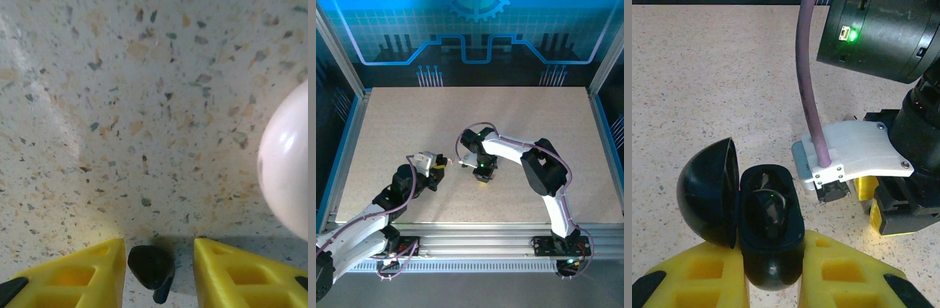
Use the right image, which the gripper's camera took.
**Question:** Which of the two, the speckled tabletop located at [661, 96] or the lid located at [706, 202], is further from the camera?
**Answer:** The speckled tabletop is more distant.

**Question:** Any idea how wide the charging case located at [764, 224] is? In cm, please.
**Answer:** Something like 4.5 centimetres.

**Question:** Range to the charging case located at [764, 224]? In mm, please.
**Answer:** That's 69 millimetres.

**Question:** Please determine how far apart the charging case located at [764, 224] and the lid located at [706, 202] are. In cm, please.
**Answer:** Roughly 1.7 centimetres.

